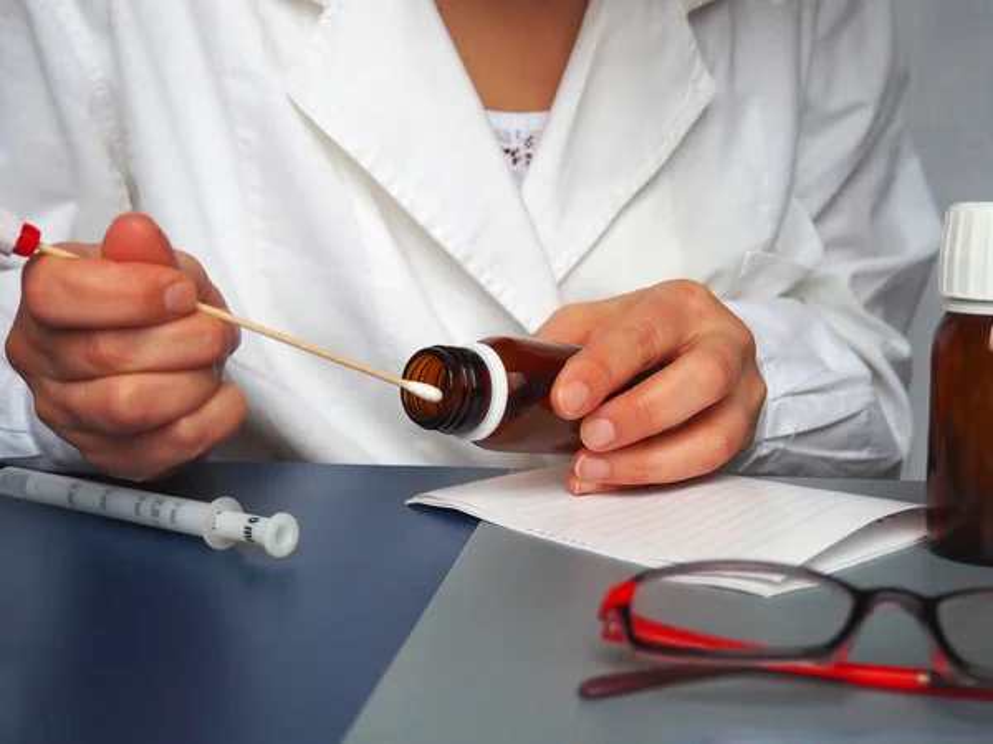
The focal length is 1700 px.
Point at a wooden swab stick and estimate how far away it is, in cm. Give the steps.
Position in the image: (297, 343)
Endpoints: (38, 247), (439, 399)
Apparent size = √((439 − 38)² + (399 − 247)²) = 429 px
True size ≈ 12.2 cm
Depth = focal length × true size / apparent size = 1700 × 12.2 / 429 = 48.3 cm
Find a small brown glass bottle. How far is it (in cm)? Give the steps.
Position in the image: (494, 394)
Endpoints: (404, 376), (578, 422)
Apparent size = √((578 − 404)² + (422 − 376)²) = 180 px
True size ≈ 5.3 cm
Depth = focal length × true size / apparent size = 1700 × 5.3 / 180 = 50.1 cm
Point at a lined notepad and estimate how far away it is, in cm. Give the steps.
Position in the image: (695, 521)
Endpoints: (407, 501), (924, 531)
Apparent size = √((924 − 407)² + (531 − 501)²) = 518 px
True size ≈ 15.2 cm
Depth = focal length × true size / apparent size = 1700 × 15.2 / 518 = 49.9 cm
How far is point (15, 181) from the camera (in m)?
0.650
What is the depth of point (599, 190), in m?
0.666
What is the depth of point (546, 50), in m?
0.706
